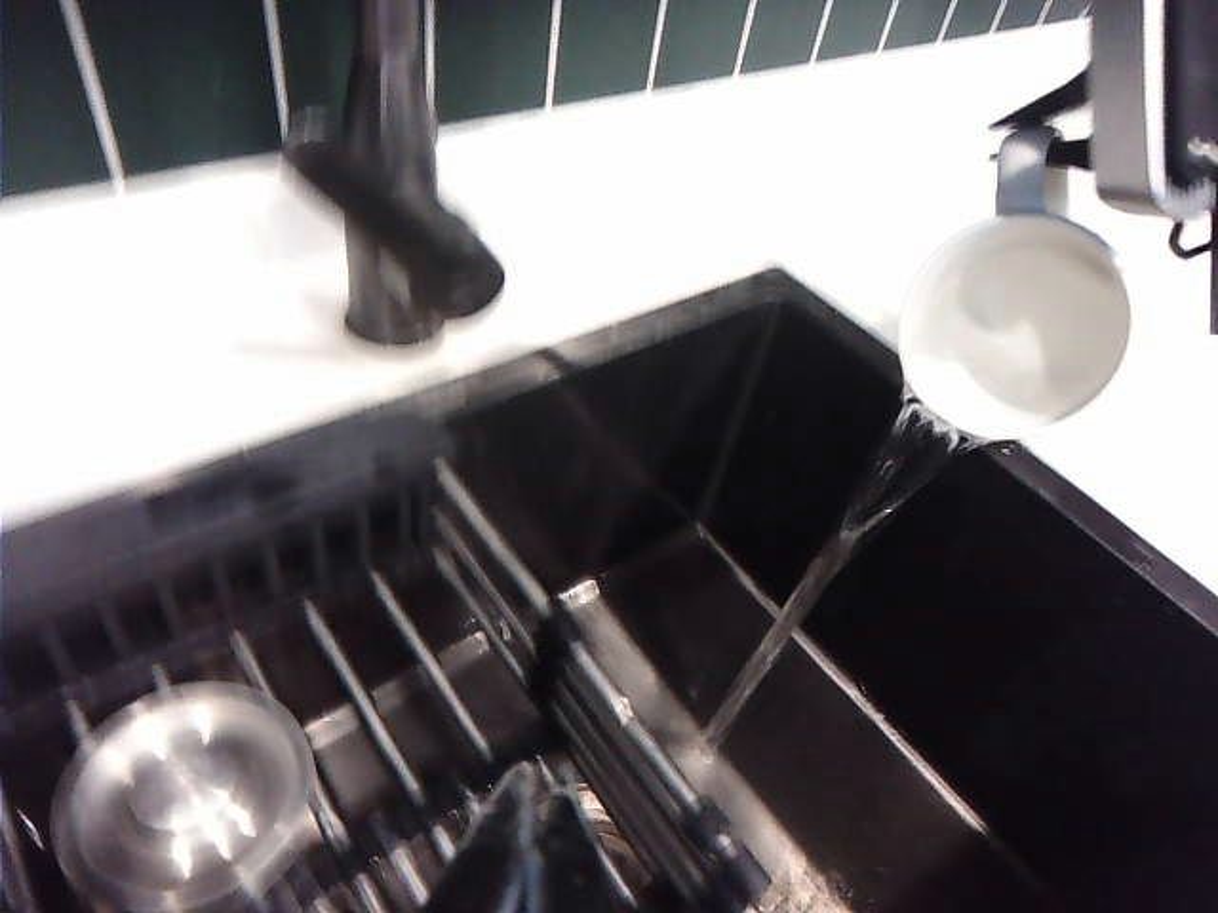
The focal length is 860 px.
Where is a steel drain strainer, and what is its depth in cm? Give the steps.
Pixel: (181, 799)
Opposite edges: (54, 796), (314, 796)
Size in the image = 314 − 54 = 260 px
True size ≈ 9.0 cm
Distance = focal length × true size / size in the image = 860 × 9.0 / 260 = 29.8 cm
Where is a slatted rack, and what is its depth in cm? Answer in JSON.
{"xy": [383, 666], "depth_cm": 38.4}
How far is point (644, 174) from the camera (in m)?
0.58
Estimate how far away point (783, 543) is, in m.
0.58
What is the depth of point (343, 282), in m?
0.45
